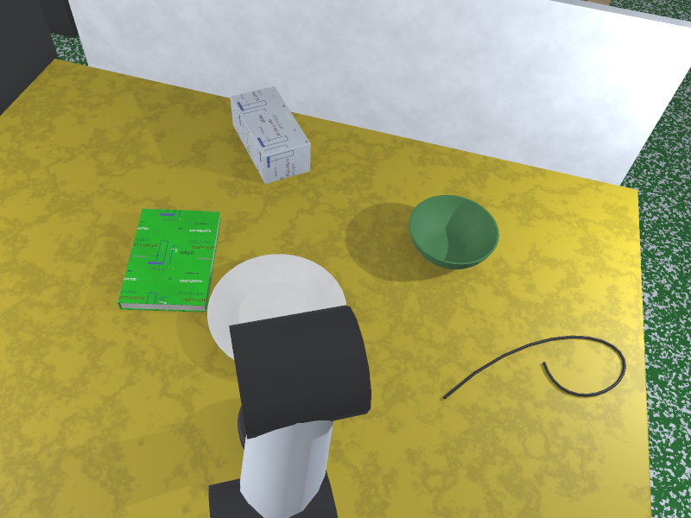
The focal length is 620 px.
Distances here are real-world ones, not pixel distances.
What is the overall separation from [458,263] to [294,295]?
0.842ft

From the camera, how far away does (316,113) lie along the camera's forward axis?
136.2cm

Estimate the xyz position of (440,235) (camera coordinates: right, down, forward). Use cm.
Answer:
(16.0, -4.0, 104.4)

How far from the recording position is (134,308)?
3.025ft

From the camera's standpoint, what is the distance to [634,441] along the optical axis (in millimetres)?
847

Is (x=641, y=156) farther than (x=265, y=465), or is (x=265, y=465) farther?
(x=641, y=156)

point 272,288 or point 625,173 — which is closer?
point 272,288

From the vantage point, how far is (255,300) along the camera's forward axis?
94.1 centimetres

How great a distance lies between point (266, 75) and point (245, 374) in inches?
39.63

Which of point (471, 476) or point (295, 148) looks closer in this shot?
point (471, 476)

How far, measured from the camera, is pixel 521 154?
130.5cm

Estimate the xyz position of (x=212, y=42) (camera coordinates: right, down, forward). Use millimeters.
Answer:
(-276, -451, 1288)

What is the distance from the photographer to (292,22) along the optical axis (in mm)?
1203

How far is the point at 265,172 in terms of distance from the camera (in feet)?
3.52

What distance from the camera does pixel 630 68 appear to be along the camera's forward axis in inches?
43.24

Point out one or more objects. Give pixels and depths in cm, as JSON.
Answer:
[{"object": "box", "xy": [270, 134], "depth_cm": 107.5}, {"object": "book", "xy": [171, 261], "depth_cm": 95.7}, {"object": "bowl", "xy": [453, 231], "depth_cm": 104.9}]

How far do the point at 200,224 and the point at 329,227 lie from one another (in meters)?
0.21

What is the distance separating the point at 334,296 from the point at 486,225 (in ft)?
0.94
